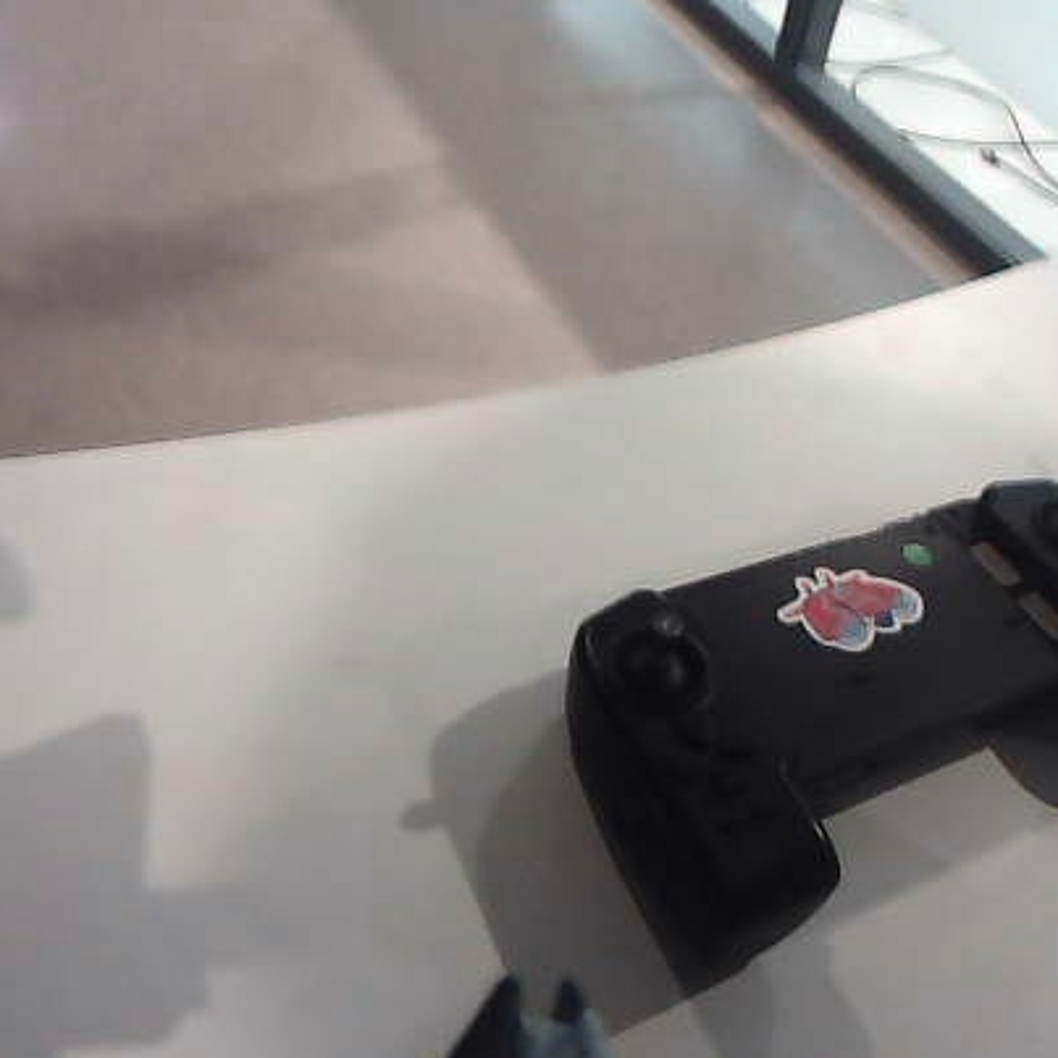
Is the red-and-white cartoon sticker more than 7 cm in width? (Y/N)
N
depth of the remote control
33.9 cm
